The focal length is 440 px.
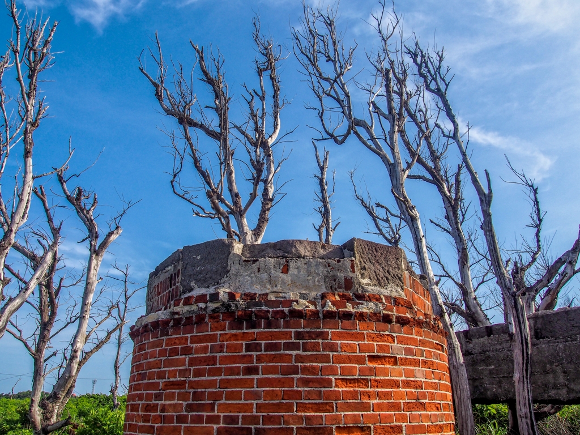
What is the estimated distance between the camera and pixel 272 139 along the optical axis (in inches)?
371

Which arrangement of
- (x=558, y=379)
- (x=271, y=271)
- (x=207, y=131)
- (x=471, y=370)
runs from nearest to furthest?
1. (x=271, y=271)
2. (x=558, y=379)
3. (x=471, y=370)
4. (x=207, y=131)

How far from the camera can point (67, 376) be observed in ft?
33.3

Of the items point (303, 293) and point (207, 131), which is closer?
point (303, 293)

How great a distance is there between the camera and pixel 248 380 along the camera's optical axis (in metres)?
3.09

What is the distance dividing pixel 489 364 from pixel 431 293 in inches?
54.1

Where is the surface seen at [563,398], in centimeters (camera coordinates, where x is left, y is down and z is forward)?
(-329, 217, 527)

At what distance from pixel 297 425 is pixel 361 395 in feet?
1.63

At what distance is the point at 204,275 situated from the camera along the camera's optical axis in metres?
3.62

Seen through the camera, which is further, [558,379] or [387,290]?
[558,379]

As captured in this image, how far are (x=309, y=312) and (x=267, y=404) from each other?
70 centimetres

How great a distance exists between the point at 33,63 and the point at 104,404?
19.0 meters

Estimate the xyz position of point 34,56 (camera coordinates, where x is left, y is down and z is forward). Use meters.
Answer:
(6.06, -3.82, 10.42)

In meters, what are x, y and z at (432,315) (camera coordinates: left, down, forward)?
(-1.26, 0.87, 3.87)

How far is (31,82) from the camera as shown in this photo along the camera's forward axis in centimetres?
1033

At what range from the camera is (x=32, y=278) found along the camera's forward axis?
32.1 ft

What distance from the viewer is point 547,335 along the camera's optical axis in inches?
222

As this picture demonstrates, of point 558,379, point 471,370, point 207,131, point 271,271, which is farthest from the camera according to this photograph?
point 207,131

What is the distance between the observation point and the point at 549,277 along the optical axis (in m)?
7.45

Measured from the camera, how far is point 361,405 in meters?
3.08

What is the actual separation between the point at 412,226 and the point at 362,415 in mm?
5691

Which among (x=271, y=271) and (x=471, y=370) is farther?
(x=471, y=370)

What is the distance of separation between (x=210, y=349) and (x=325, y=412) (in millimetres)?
943
